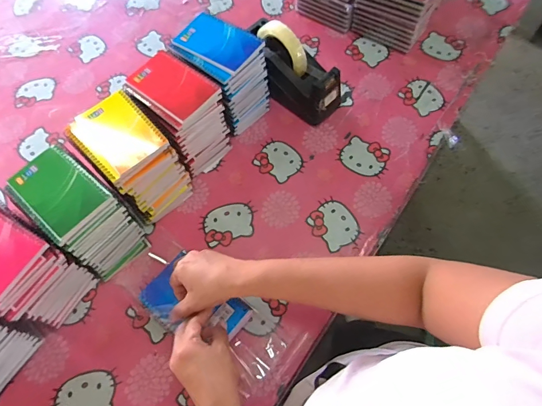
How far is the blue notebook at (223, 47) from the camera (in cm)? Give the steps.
Edges: (171, 40), (263, 45)
Physical size: about 14.9 cm
Apparent size = sqrt((263 - 171)^2 + (45 - 40)^2) = 92 px
Focal length: about 370 px
Depth = focal length * physical size / apparent size = 370 * 14.9 / 92 = 59.9 cm
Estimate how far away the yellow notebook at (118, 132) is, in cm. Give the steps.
Edges: (91, 107), (144, 166)
Physical size: about 11.6 cm
Apparent size = sqrt((144 - 91)^2 + (166 - 107)^2) = 79 px
Depth = focal length * physical size / apparent size = 370 * 11.6 / 79 = 54.3 cm
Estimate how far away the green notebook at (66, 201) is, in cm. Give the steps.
Edges: (30, 161), (86, 223)
Physical size: about 11.2 cm
Apparent size = sqrt((86 - 30)^2 + (223 - 161)^2) = 84 px
Depth = focal length * physical size / apparent size = 370 * 11.2 / 84 = 49.3 cm
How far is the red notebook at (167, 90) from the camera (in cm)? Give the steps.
Edges: (140, 67), (202, 116)
Physical size: about 12.1 cm
Apparent size = sqrt((202 - 140)^2 + (116 - 67)^2) = 79 px
Depth = focal length * physical size / apparent size = 370 * 12.1 / 79 = 56.7 cm
